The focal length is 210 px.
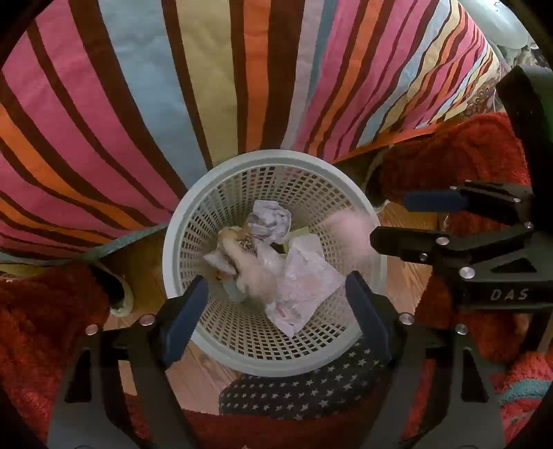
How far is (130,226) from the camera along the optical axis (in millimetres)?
215

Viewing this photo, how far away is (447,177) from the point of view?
9.32 inches

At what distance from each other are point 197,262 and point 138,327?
19.6cm

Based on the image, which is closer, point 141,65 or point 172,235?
point 141,65

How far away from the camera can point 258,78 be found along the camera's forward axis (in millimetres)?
124

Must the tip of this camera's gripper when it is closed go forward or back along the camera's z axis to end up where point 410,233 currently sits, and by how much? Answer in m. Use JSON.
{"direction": "back", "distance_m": 0.032}

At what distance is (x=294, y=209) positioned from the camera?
0.33 meters

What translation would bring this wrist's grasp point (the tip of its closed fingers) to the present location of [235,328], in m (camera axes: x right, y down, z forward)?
(-0.051, 0.096, 0.112)

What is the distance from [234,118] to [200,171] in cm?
7.0

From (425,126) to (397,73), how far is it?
321 millimetres

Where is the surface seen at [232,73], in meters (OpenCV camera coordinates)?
(-0.028, -0.099, 0.111)

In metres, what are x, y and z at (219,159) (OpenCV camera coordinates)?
(-0.056, -0.065, 0.199)

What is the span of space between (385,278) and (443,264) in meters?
0.17

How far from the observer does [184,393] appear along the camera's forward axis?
1.113 ft

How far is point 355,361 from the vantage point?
18.7 cm

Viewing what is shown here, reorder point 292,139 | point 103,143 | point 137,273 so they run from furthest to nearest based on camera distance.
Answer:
point 137,273 → point 292,139 → point 103,143

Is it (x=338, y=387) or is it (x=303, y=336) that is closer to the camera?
(x=338, y=387)

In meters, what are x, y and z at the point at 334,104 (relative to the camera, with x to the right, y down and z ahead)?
(0.060, -0.125, 0.190)

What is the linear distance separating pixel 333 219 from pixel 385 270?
0.10m

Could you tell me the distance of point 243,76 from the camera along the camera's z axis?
0.12 metres

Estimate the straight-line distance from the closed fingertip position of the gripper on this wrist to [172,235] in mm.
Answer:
114

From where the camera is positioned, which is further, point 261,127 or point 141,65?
point 261,127

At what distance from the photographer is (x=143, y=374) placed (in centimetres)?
4.4

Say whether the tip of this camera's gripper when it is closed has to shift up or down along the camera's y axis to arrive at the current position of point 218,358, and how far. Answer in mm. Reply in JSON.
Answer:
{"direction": "down", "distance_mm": 94}

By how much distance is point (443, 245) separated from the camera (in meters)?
0.08

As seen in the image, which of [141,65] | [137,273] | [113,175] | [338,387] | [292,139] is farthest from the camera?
[137,273]

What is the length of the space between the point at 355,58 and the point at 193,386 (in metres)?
0.60
